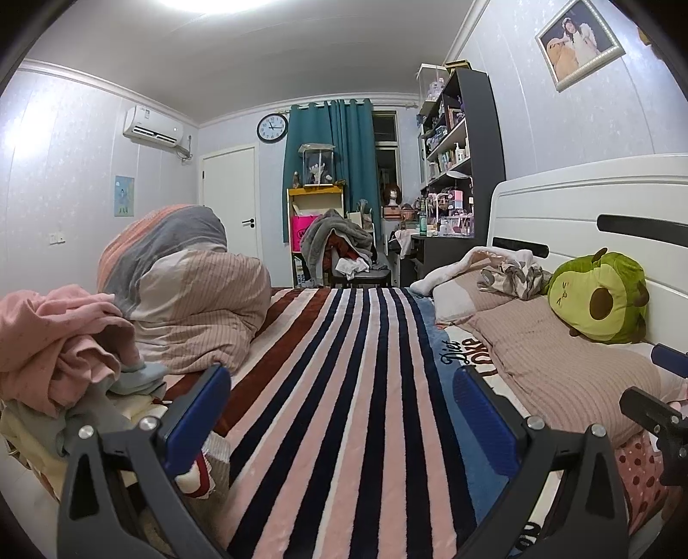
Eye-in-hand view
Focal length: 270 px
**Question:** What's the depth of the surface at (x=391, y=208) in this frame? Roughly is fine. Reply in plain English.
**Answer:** The camera is separated from the surface at (x=391, y=208) by 293 cm.

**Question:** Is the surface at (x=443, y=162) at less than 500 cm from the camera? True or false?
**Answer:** True

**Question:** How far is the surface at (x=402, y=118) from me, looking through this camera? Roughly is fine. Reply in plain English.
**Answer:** The estimated depth of the surface at (x=402, y=118) from the camera is 268 cm.

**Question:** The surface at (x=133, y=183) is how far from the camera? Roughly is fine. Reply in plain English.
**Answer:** The estimated depth of the surface at (x=133, y=183) from the camera is 187 cm.

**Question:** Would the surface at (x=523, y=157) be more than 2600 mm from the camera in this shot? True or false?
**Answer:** False

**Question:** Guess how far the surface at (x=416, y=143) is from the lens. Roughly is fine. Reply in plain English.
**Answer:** Measured from the camera, the surface at (x=416, y=143) is 273 cm away.

